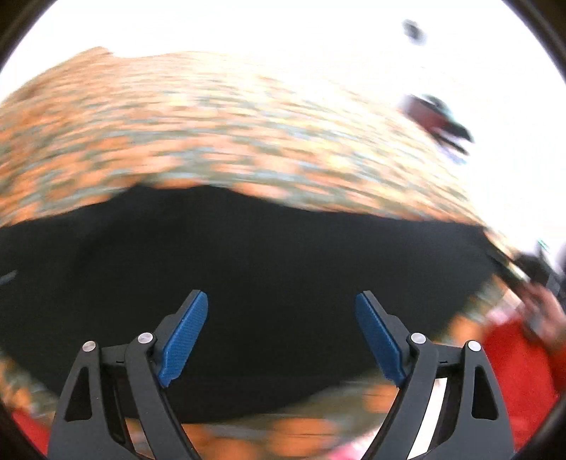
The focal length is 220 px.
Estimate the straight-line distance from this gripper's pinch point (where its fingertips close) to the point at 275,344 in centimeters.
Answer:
6.0

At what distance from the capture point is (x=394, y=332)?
7.2cm

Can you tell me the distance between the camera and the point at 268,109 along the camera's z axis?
0.468 m

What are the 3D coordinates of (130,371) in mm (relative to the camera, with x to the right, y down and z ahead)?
(-48, 44, 46)

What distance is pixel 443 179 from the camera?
1.564 feet

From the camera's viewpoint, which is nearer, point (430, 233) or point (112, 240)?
point (112, 240)

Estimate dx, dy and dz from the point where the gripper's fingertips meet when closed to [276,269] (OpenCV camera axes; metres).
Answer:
(-0.003, -0.003, 0.067)

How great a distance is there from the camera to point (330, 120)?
490mm

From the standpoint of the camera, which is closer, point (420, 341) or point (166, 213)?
point (420, 341)

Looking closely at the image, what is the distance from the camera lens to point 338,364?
6.11 inches

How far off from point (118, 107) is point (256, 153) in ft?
1.523

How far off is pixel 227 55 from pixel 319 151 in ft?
4.268

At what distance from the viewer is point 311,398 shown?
13.7 centimetres

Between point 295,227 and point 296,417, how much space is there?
0.605 feet

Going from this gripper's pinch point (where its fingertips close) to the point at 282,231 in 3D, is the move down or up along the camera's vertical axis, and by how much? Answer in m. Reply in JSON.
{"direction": "up", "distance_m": 0.038}

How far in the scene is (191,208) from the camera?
0.714 ft

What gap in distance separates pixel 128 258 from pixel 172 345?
0.483ft

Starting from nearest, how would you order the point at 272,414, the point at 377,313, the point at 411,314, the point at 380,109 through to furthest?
the point at 377,313 → the point at 272,414 → the point at 411,314 → the point at 380,109

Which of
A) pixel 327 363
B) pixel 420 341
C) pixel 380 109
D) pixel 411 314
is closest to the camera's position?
pixel 420 341

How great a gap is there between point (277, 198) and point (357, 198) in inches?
4.85

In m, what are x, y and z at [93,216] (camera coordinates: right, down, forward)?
(-0.217, -0.020, 0.185)

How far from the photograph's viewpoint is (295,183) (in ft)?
0.989

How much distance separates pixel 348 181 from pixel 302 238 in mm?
163

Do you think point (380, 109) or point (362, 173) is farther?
point (380, 109)

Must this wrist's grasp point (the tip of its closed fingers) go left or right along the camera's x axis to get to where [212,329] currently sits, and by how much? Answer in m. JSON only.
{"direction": "left", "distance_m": 0.053}

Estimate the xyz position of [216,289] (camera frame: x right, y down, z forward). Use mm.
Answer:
(-54, 47, 175)

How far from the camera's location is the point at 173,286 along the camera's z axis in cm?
16.8
